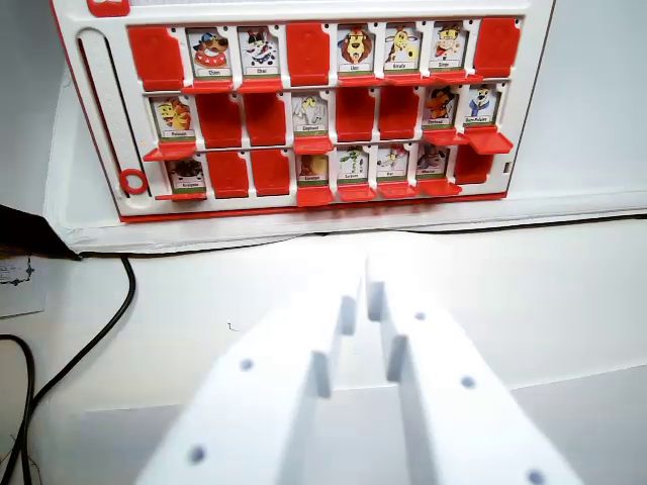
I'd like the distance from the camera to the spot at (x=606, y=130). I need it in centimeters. roughly 32.4 cm
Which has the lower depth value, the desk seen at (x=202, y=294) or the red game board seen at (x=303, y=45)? the red game board
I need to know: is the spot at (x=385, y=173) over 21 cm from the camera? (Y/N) Y
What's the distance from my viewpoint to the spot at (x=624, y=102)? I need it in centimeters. roughly 32.8 cm
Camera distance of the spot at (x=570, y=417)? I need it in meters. roughly 0.258 m
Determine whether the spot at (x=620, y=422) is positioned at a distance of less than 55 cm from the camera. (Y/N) Y
